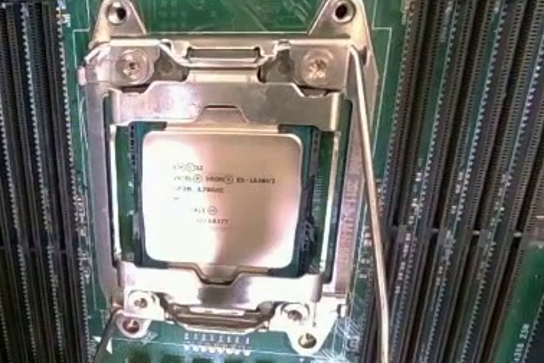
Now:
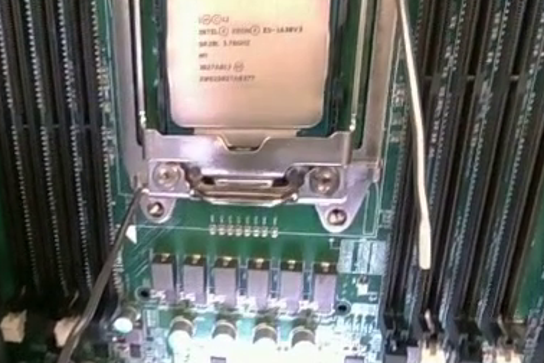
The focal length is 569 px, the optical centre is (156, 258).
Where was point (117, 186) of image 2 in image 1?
[93, 302]
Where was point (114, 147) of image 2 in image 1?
[90, 267]
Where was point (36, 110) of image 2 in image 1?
[12, 229]
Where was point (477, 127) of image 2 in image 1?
[440, 269]
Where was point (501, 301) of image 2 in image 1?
out of view
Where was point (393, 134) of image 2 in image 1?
[361, 271]
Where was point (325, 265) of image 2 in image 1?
out of view
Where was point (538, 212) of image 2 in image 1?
[497, 346]
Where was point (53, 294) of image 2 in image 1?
out of view
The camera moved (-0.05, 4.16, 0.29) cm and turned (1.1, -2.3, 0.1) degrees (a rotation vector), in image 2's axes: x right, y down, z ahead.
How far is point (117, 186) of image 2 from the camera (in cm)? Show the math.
Same point in image 1: (93, 302)
Lens distortion: small
Without the rotation = (93, 302) rotated by (-1.1, 2.3, -0.1) degrees = (116, 313)
Shift in y = 313 - 186 = 127 px
Pixels from centre = 313 - 258 = 55 px
Depth = (focal length * move down - pixels from centre * move ahead) / shift = (569 * 4.16 - 55 * 0.29) / 127 = (2367.04 - 15.95) / 127 = 2351.09 / 127 = 18.5 cm
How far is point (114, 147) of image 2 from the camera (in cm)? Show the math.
Same point in image 1: (90, 267)
Lens distortion: small
Without the rotation = (90, 267) rotated by (-1.1, 2.3, -0.1) degrees = (113, 278)
Shift in y = 278 - 147 = 131 px
Pixels from centre = 278 - 258 = 20 px
Depth = (focal length * move down - pixels from centre * move ahead) / shift = (569 * 4.16 - 20 * 0.29) / 131 = (2367.04 - 5.8) / 131 = 2361.24 / 131 = 18.0 cm
